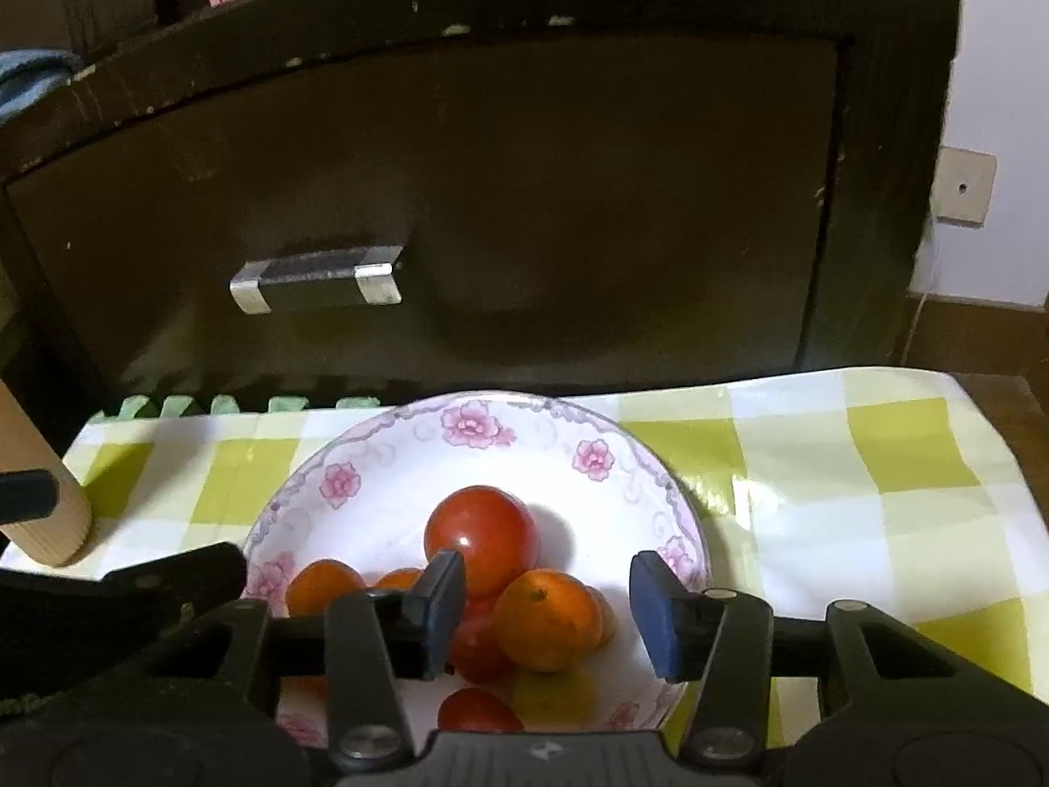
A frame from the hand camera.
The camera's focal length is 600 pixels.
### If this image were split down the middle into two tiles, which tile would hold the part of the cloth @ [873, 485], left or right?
right

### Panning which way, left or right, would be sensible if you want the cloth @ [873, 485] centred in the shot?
right

